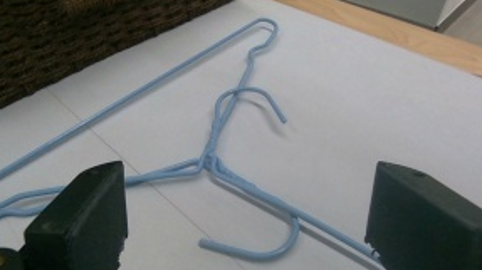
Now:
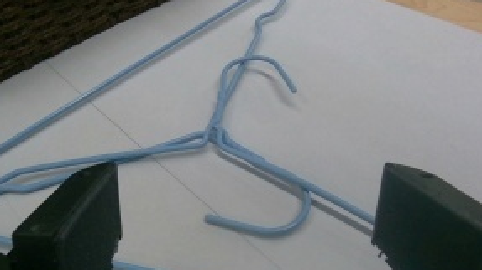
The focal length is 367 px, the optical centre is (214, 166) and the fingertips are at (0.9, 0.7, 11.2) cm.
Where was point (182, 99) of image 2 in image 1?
[178, 127]
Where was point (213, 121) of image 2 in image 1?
[208, 149]
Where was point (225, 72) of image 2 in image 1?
[219, 102]
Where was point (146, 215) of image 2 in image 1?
[143, 239]
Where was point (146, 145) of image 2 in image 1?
[144, 171]
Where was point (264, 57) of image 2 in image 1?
[256, 89]
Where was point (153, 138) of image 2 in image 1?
[150, 164]
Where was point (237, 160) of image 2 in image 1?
[230, 186]
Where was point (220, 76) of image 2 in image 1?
[215, 105]
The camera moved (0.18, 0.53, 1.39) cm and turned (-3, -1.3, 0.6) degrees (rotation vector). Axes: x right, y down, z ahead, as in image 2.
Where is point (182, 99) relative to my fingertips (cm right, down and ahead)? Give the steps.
Match in image 1: (178, 127)
Lens distortion: small
With the camera's turn undone = (178, 127) rotated by (3, 1.3, -0.6) degrees = (186, 108)
Shift in y = 108 - 99 = 9 px, too small to triangulate
Depth by eye: about 29.5 cm
Right of the camera = (x - centre x) * depth / focal length = (182 - 214) * 29.5 / 367 = -2.6 cm
Down from the camera = (y - centre y) * depth / focal length = (99 - 166) * 29.5 / 367 = -5.4 cm
Offset = (right, down, depth) - fingertips = (-2.6, -5.4, 29.5) - (0.9, 0.7, 11.2) = (-3.5, -6.1, 18.3) cm
Is that point where the fingertips would close? no
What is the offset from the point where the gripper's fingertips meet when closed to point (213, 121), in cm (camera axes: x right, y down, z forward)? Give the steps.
Match in image 1: (208, 149)
Lens distortion: small
With the camera's turn undone = (208, 149) rotated by (3, 1.3, -0.6) degrees = (216, 130)
Shift in y = 130 - 121 = 9 px, too small to triangulate
Depth by eye: about 27.2 cm
Right of the camera = (x - centre x) * depth / focal length = (213 - 214) * 27.2 / 367 = -0.1 cm
Down from the camera = (y - centre y) * depth / focal length = (121 - 166) * 27.2 / 367 = -3.3 cm
Offset = (right, down, depth) - fingertips = (-0.1, -3.3, 27.2) - (0.9, 0.7, 11.2) = (-1.0, -4.0, 16.0) cm
Is that point where the fingertips would close? no
